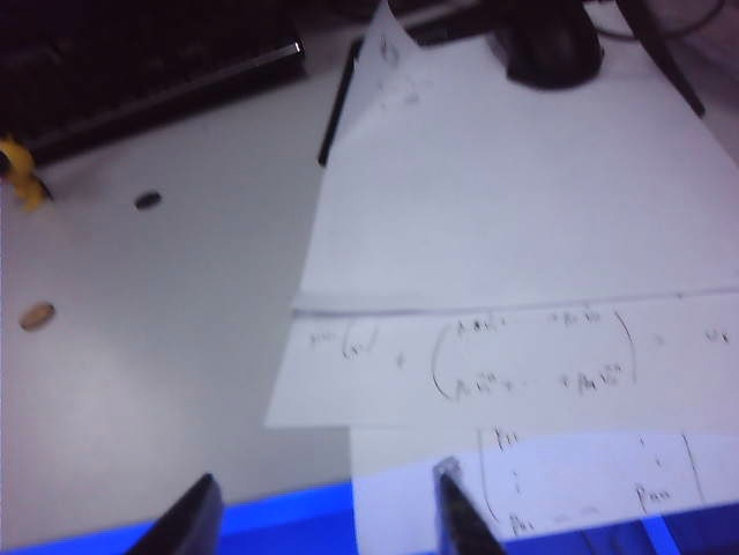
How far does the spot at [293, 228] lie from the point of view of this shot? Report lengths in centimeters.
Around 33 centimetres
What is the true 3D distance from the mouse @ [552, 52] to the spot at [473, 286]? Report lengths in centimeters.
Around 21 centimetres
What's nearer the camera in this picture, the spot at [407, 115] or the spot at [248, 384]?
The spot at [248, 384]
i need the depth for the mouse @ [552, 52]
Report lengths in centimeters.
Around 38 centimetres
distance camera the spot at [79, 457]
Report lengths in centimeters.
Around 24 centimetres
How far is the spot at [570, 445] from me, looking through this camera? Report lengths in centimeters.
Around 21 centimetres
